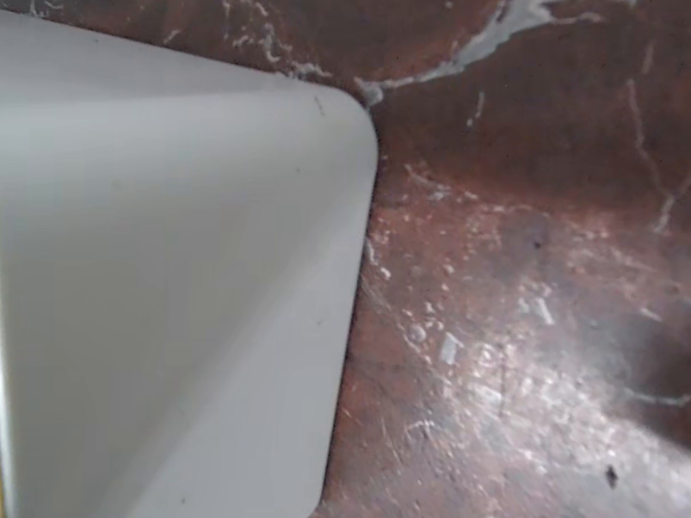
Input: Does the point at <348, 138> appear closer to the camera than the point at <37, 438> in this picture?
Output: No.
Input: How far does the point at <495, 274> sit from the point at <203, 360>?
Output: 6.5 cm.
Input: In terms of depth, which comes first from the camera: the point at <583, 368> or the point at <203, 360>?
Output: The point at <203, 360>.
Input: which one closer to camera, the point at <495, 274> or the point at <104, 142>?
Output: The point at <104, 142>.
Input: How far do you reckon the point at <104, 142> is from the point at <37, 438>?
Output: 3.9 cm.
